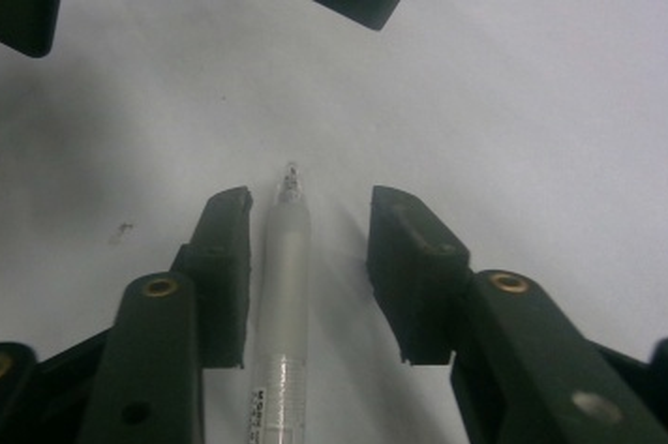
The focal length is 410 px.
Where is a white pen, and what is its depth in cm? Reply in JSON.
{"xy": [280, 362], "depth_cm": 9.4}
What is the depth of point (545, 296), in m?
0.07
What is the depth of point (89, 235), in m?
0.11
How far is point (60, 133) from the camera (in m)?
0.13
